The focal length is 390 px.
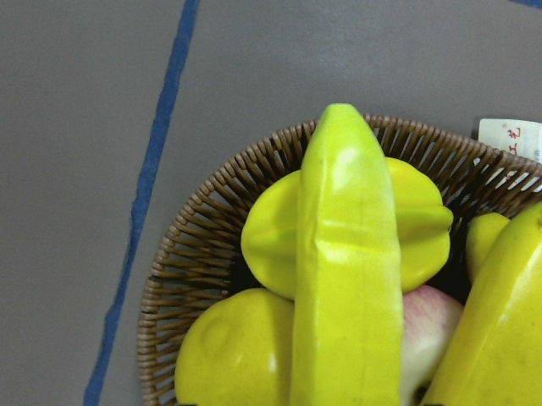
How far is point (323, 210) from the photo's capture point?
0.135m

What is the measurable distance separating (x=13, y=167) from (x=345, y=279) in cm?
21.9

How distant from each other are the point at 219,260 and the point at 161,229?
0.046 meters

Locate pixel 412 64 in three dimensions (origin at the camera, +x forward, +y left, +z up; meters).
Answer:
(0.247, -0.088, 0.086)

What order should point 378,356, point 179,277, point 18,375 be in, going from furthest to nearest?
1. point 18,375
2. point 179,277
3. point 378,356

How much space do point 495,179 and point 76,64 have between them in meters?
0.253

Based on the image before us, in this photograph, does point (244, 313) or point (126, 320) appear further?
point (126, 320)

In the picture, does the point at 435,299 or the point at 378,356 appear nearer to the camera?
the point at 378,356

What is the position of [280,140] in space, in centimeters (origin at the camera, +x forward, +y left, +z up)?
(19.9, -0.4, 3.1)

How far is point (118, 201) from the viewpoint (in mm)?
242

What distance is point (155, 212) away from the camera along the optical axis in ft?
0.794

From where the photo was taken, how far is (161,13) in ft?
0.797

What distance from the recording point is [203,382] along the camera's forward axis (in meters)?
0.172

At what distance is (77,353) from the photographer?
241 mm

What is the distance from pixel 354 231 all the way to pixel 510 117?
0.586 feet

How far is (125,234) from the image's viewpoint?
0.794 feet

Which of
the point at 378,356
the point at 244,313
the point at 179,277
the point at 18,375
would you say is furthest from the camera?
the point at 18,375

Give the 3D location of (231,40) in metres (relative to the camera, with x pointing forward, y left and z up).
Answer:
(0.244, 0.025, 0.101)

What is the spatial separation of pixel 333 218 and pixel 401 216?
0.052 m

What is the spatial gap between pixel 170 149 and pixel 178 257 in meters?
0.073

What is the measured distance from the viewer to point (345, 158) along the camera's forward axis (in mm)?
139

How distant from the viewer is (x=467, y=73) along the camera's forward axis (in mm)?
248

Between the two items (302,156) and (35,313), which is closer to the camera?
(302,156)
